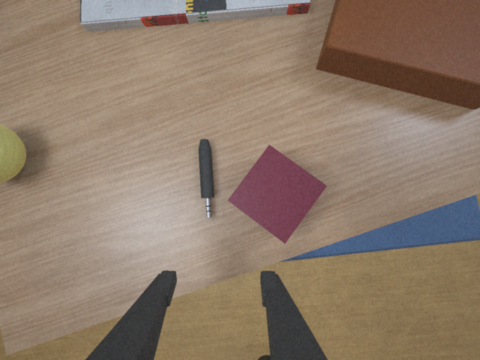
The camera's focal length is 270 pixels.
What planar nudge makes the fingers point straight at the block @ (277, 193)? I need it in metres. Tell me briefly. 0.032m right and 0.032m up.
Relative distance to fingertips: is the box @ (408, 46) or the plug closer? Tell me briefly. My pick is the plug.
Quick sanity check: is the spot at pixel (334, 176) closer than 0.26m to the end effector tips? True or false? true
